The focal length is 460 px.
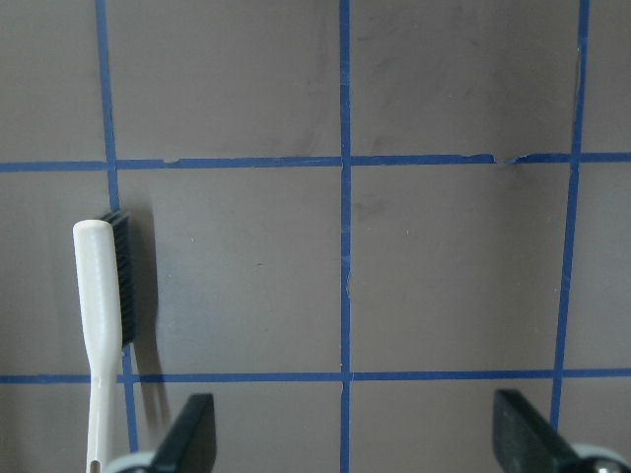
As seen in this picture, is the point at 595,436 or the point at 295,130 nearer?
the point at 295,130

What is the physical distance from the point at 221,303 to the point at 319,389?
14.8 cm

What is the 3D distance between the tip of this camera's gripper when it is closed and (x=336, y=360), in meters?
0.360

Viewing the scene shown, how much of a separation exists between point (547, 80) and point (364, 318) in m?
0.312

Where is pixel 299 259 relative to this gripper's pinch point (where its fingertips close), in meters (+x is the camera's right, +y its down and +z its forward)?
(-0.035, -0.032, 0.332)

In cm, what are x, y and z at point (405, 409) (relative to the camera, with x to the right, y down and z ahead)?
(9.6, 20.1, 51.9)

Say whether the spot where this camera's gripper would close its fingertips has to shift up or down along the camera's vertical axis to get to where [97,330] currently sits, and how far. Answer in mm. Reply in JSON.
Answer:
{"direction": "down", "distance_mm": 35}

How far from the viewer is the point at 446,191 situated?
47.9 cm

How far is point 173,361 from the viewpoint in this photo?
511 millimetres

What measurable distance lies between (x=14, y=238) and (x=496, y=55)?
54.0cm

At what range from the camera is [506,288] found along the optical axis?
0.496 metres

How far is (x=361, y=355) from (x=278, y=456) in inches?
6.17

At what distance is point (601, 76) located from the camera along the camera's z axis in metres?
0.459

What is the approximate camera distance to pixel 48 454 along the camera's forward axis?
52.9 cm

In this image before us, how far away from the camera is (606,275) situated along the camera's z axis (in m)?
0.493

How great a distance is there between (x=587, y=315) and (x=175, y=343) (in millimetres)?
456

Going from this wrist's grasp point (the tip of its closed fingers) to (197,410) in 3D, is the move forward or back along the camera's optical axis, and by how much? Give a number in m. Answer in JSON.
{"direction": "back", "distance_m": 0.028}

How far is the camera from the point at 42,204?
48.3cm

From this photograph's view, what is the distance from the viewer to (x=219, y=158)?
47.4 centimetres

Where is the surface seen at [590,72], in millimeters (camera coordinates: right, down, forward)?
(272, -163, 459)

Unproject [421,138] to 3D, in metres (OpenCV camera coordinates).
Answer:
(0.103, -0.098, 0.470)

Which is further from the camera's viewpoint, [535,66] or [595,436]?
[595,436]

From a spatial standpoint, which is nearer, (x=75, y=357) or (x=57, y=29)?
(x=57, y=29)

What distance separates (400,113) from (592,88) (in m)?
0.196

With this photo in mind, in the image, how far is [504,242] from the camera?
1.600ft
